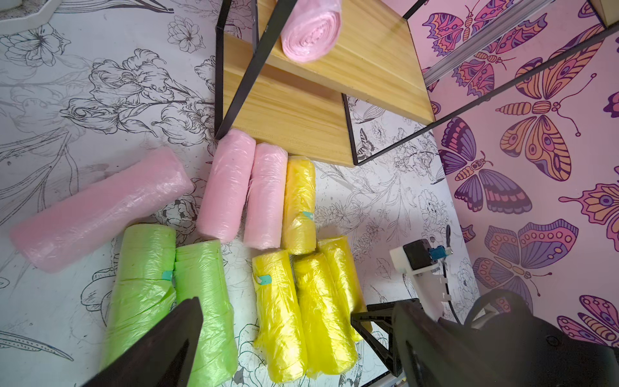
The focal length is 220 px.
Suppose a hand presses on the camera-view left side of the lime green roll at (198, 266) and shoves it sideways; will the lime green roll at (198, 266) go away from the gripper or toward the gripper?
toward the gripper

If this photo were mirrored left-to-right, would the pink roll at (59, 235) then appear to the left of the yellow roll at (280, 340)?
no

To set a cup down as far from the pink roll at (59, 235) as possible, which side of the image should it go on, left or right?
right

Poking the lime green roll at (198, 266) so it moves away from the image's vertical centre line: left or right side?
right

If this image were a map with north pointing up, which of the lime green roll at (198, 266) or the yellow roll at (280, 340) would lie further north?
the lime green roll

